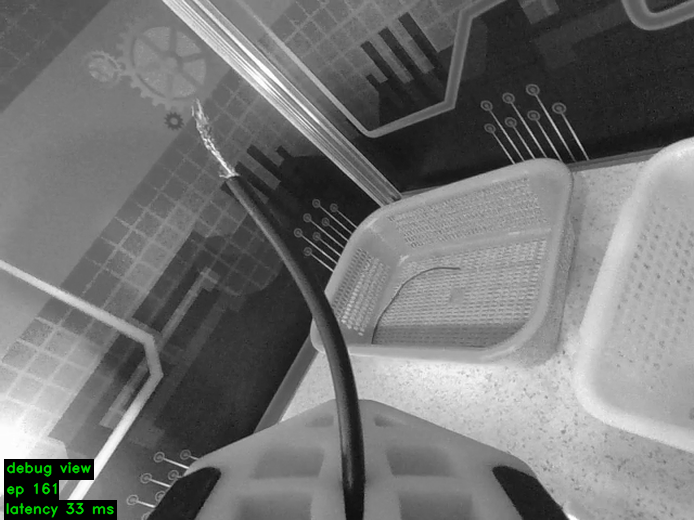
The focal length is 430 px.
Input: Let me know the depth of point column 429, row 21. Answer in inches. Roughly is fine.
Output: 21
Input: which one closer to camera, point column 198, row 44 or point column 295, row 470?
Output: point column 295, row 470
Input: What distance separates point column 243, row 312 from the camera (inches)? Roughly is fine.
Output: 31
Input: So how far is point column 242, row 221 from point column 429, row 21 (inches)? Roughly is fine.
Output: 18
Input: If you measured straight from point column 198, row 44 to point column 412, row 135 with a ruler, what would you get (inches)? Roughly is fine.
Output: 16
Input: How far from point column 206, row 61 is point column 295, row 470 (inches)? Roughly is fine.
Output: 32
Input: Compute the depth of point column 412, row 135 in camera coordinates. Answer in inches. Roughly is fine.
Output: 30
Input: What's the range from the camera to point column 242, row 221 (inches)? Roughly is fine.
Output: 31
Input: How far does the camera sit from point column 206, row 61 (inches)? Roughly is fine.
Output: 29
